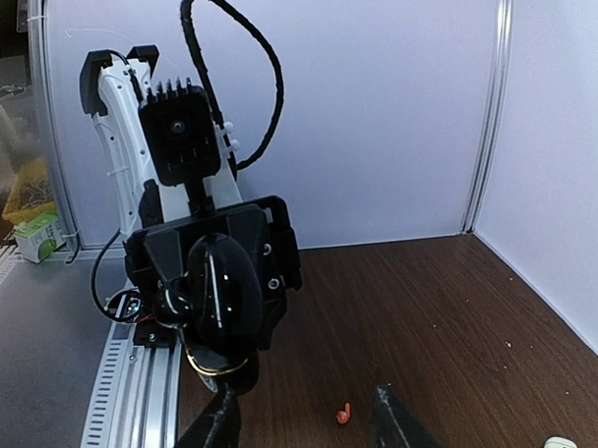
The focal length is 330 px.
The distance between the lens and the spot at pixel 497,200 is 29.5 inches.
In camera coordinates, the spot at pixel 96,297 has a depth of 20.8 inches.
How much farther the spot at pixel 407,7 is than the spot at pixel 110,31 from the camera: 3.2 inches.
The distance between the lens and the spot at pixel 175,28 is 20.3 inches.
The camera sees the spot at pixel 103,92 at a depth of 13.1 inches.
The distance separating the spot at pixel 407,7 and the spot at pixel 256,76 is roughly 13.9 inches.
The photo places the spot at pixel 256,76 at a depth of 23.4 inches.
